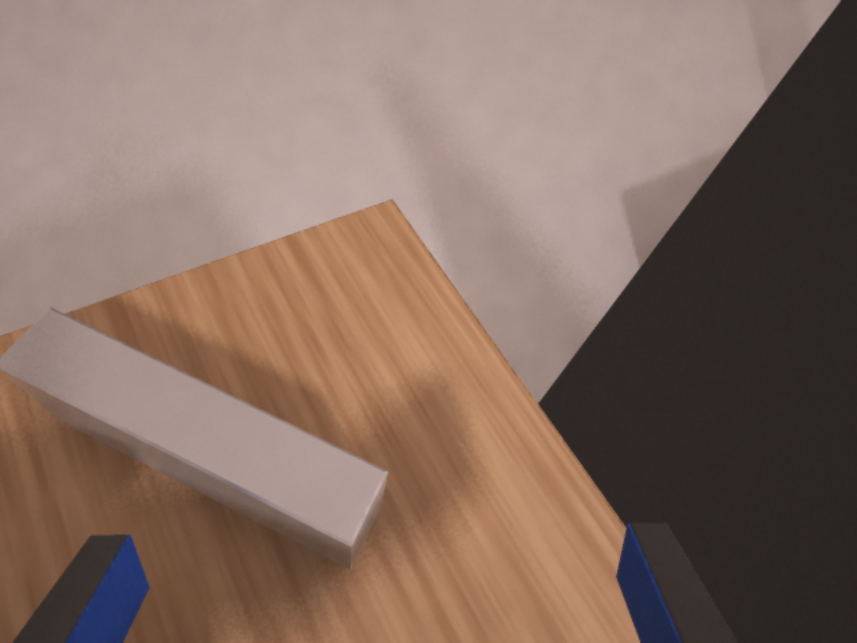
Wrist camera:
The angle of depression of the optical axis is 58°.
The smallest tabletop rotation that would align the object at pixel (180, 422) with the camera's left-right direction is 24°.
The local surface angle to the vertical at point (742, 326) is 0°.
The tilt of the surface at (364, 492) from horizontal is 1°.
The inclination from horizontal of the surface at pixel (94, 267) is 0°.
